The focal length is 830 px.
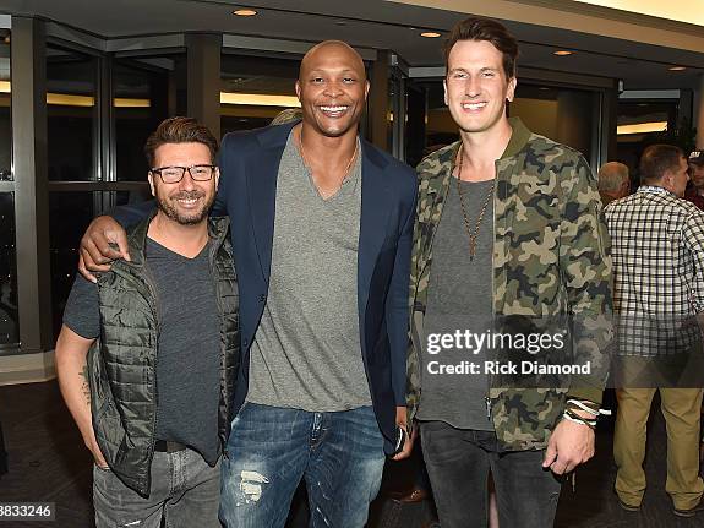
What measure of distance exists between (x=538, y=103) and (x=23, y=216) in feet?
22.3

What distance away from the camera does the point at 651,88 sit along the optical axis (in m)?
12.1

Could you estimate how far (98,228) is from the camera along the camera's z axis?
212 cm

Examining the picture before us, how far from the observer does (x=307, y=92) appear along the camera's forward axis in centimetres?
226

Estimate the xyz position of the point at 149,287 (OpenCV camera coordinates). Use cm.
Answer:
(-52, 6, 210)

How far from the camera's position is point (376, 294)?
7.44ft

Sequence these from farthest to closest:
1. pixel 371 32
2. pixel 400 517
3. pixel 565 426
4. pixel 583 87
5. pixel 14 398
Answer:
pixel 583 87
pixel 371 32
pixel 14 398
pixel 400 517
pixel 565 426

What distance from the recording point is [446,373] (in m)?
2.21

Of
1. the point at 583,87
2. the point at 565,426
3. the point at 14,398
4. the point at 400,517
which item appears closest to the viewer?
the point at 565,426

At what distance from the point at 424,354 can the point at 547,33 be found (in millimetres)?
6214

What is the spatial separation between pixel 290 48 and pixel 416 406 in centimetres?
651

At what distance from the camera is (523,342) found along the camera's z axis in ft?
6.98

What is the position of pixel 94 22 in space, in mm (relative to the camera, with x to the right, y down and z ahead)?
(-2260, -2120, 7244)

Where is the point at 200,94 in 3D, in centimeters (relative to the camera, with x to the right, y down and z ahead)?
(-142, -158, 773)

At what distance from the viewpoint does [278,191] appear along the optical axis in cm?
227

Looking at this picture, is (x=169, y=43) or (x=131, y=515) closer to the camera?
(x=131, y=515)

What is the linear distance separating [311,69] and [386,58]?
6.71 meters

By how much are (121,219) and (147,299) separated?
29cm

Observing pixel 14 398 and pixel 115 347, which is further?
pixel 14 398

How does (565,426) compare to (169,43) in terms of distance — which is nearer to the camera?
(565,426)

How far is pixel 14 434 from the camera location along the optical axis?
5396mm

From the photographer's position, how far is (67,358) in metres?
2.16

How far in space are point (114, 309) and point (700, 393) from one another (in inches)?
127
